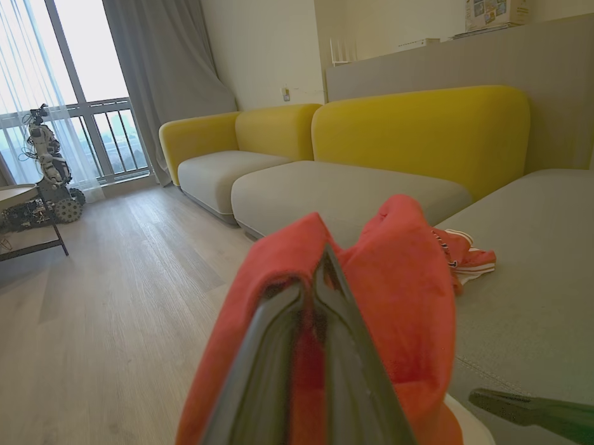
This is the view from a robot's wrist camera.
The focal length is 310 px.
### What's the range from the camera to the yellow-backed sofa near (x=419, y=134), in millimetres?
Roughly 1305 millimetres.

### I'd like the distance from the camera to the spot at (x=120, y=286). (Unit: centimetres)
Roughly 154.4 centimetres.

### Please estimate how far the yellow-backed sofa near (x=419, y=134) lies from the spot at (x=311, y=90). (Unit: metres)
Roughly 1.310 metres.

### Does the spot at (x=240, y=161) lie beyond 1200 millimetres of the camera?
Yep.

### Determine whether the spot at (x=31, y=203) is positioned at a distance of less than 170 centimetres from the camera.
Nope.

